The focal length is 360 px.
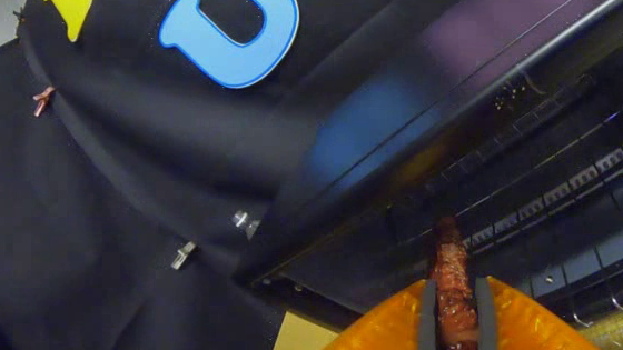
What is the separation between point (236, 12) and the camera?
692 millimetres

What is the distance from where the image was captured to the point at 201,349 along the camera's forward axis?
0.85 metres

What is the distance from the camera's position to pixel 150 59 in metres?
0.81

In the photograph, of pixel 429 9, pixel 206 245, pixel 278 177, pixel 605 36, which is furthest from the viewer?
pixel 206 245

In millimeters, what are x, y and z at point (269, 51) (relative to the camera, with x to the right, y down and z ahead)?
(-101, -281, 716)

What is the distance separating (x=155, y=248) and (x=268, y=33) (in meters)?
0.72

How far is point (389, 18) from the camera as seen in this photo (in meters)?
0.60

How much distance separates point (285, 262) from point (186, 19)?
0.76m

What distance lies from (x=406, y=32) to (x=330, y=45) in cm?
15.1

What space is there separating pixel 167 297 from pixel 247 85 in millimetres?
671

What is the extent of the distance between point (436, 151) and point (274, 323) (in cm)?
101.7

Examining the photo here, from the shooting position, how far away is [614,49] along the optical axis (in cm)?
7.0

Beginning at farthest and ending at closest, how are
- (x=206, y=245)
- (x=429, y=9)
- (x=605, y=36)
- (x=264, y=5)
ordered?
(x=206, y=245), (x=264, y=5), (x=429, y=9), (x=605, y=36)

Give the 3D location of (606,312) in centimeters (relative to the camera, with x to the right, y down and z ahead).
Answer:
(16.6, 10.8, 15.5)

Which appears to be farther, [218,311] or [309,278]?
[218,311]

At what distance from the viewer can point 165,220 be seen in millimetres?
1022

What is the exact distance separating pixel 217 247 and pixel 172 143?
1.123ft

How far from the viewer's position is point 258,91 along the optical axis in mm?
770

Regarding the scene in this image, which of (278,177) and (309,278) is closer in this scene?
(309,278)

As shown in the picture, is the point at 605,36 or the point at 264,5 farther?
the point at 264,5

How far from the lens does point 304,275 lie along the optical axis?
225mm

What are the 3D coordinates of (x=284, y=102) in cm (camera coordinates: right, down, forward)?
(-6.3, -17.1, 76.6)

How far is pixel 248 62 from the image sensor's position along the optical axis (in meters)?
0.74
